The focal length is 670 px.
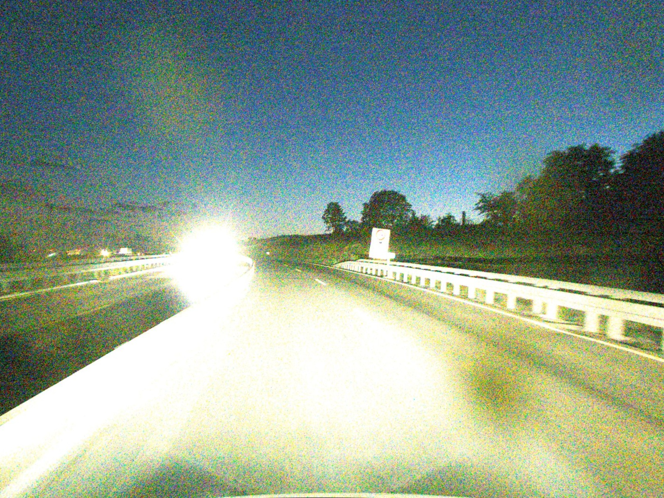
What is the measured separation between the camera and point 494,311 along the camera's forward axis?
57.7ft

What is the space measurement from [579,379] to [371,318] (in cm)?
720

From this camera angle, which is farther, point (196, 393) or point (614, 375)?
point (614, 375)

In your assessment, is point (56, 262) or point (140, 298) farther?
point (56, 262)

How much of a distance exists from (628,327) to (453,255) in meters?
39.2

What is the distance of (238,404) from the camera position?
669 cm

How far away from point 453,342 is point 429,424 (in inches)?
214

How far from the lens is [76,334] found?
39.1ft

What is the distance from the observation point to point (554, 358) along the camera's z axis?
977cm

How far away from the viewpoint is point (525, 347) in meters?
11.0

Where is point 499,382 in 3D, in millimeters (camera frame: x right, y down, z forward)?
(2002, 1519, 8077)

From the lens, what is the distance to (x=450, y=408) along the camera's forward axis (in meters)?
6.62

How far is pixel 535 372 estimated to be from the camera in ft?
28.6

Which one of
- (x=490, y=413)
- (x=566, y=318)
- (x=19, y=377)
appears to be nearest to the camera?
(x=490, y=413)

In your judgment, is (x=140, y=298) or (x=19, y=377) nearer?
(x=19, y=377)

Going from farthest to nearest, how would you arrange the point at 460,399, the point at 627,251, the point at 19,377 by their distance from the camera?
1. the point at 627,251
2. the point at 19,377
3. the point at 460,399

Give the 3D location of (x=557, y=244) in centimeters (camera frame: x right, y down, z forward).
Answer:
(1917, -40, 5738)

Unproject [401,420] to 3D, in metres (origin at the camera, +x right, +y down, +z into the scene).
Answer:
(0.63, 1.49, 6.15)

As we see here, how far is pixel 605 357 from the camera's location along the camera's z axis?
1002cm

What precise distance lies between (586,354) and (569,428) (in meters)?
4.80

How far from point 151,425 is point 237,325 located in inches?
303

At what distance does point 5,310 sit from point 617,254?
47252 mm

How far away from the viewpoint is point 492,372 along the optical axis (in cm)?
864
